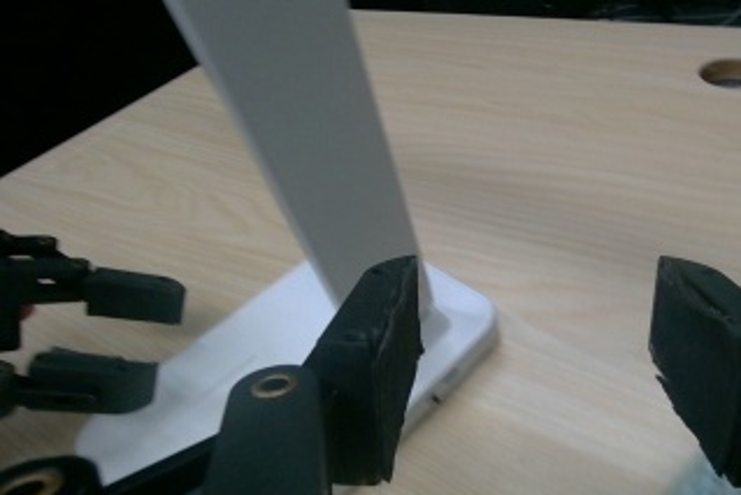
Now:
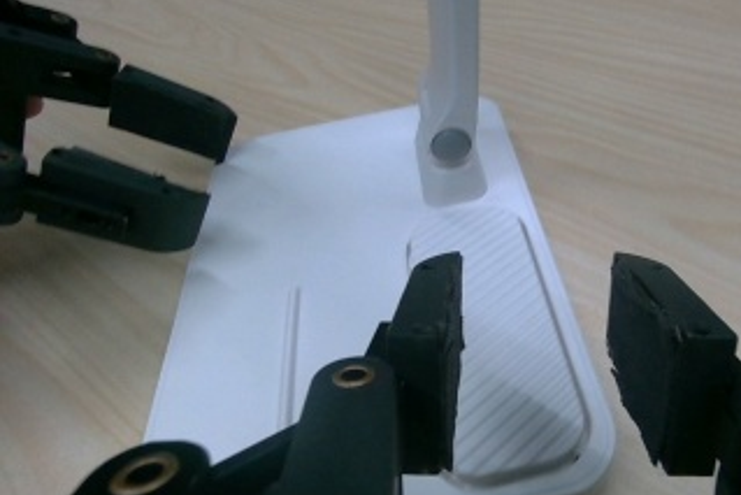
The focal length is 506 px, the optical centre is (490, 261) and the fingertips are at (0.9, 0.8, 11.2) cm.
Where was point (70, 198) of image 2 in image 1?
[51, 390]
